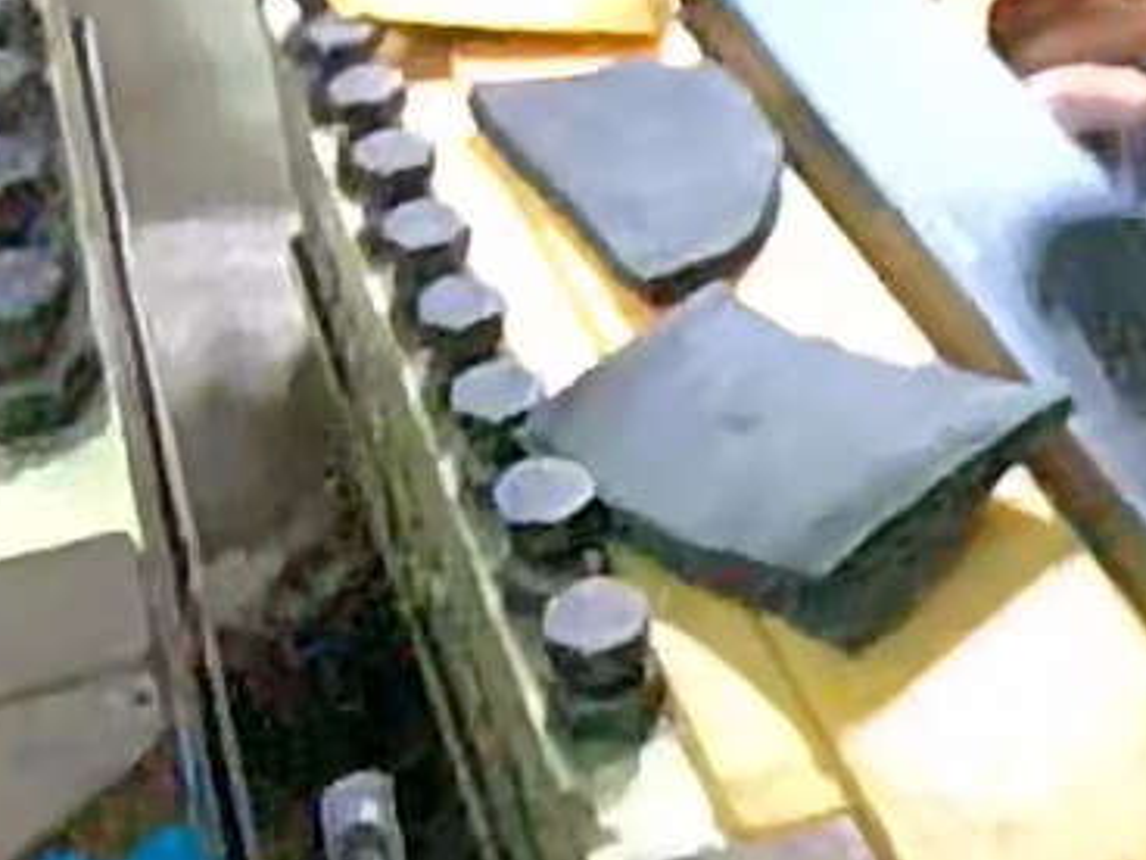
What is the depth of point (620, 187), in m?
0.621
